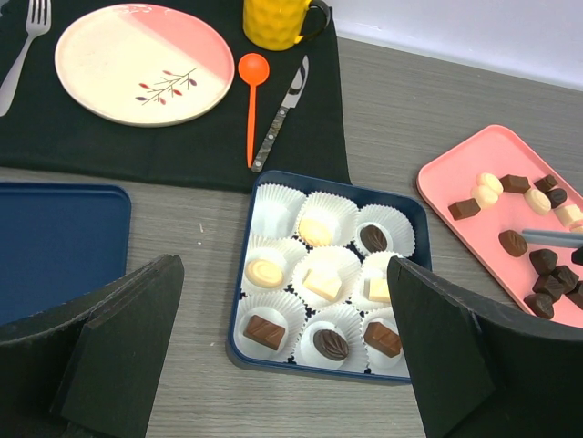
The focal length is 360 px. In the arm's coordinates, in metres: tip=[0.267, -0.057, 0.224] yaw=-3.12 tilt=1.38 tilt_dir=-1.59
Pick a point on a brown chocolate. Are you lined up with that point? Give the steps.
Brown chocolate: at (513, 242)
Going straight down, the gripper lands at: (241, 346)
Offset right in the image ≈ 0.323 m
Offset up in the image ≈ 0.128 m
Image right, in the arm's axes = (cos(yaw), sin(yaw)) = (cos(-3.12), sin(-3.12)) = (-1.000, -0.022)
Image up, in the arm's axes = (-sin(yaw), cos(yaw)) = (0.022, -1.000)
Move = offset right · image right + offset up · image up = 0.323 · (-1.000, -0.022) + 0.128 · (0.022, -1.000) = (-0.320, -0.135) m
Target = tip + move = (0.267, -0.057) + (-0.320, -0.135) = (-0.053, -0.192) m
Length of the move = √((-0.320)² + (-0.135)²) = 0.347 m
Lined up (within 0.02 m)? 0.347 ≥ 0.02, so no
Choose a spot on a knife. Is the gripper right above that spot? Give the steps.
Knife: at (296, 88)
Going straight down, the gripper lands at: (241, 346)
Offset right in the image ≈ 0.053 m
Offset up in the image ≈ 0.334 m
Image right, in the arm's axes = (cos(yaw), sin(yaw)) = (cos(-3.12), sin(-3.12)) = (-1.000, -0.022)
Image up, in the arm's axes = (-sin(yaw), cos(yaw)) = (0.022, -1.000)
Move = offset right · image right + offset up · image up = 0.053 · (-1.000, -0.022) + 0.334 · (0.022, -1.000) = (-0.046, -0.335) m
Target = tip + move = (0.267, -0.057) + (-0.046, -0.335) = (0.221, -0.392) m
Length of the move = √((-0.046)² + (-0.335)²) = 0.338 m
Lined up (within 0.02 m)? 0.338 ≥ 0.02, so no
